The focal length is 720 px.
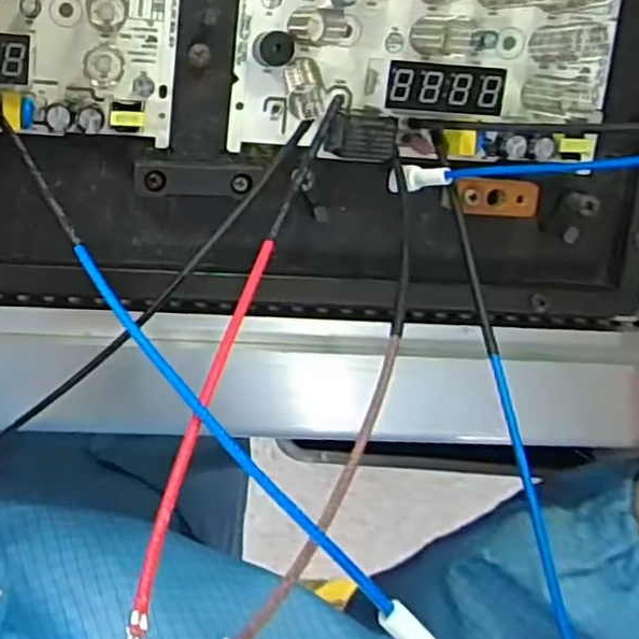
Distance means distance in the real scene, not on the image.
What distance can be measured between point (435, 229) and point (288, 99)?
0.074 m

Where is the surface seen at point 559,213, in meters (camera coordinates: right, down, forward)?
(0.085, -0.042, 0.288)

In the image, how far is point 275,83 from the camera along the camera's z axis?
0.245 metres

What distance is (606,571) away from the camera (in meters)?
0.343

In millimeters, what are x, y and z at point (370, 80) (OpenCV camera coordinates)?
(18, -86, 254)

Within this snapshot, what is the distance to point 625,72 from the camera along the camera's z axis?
275 mm

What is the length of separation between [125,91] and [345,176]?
0.279ft

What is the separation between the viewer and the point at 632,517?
0.346 meters

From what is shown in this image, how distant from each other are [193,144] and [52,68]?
0.056 m

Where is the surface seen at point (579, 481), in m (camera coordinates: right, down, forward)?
(0.111, 0.067, 0.382)

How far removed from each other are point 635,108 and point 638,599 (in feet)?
0.615

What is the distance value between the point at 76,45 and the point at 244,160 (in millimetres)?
72

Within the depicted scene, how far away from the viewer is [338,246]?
273 mm

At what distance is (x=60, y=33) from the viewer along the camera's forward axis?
0.717ft

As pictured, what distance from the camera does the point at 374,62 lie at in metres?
0.252

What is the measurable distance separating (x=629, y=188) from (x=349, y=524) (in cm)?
113.4

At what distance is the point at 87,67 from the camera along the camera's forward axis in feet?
0.739

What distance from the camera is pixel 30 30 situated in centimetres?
21.5
